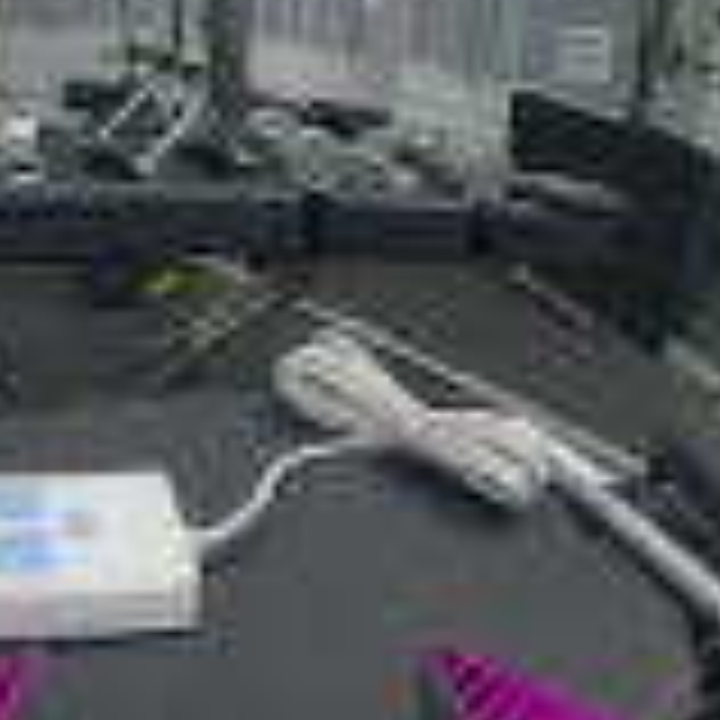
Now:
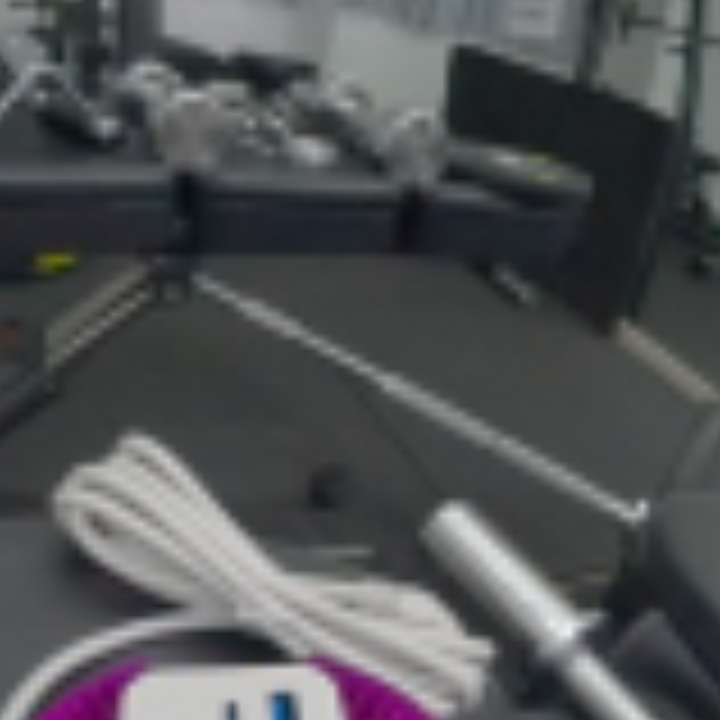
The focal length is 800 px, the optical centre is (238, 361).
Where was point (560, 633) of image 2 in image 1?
[599, 485]
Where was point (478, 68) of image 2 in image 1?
[537, 112]
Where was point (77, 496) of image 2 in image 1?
[292, 364]
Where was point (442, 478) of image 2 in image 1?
hidden
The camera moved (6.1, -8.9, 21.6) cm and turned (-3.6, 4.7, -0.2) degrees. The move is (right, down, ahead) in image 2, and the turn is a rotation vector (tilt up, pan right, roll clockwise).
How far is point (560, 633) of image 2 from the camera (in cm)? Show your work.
Match in image 1: (599, 485)
Lens distortion: too large to triangulate
Estimated depth ≈ 40.1 cm
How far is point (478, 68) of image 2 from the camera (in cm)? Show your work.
Match in image 1: (537, 112)
Lens distortion: too large to triangulate
Estimated depth ≈ 282.5 cm
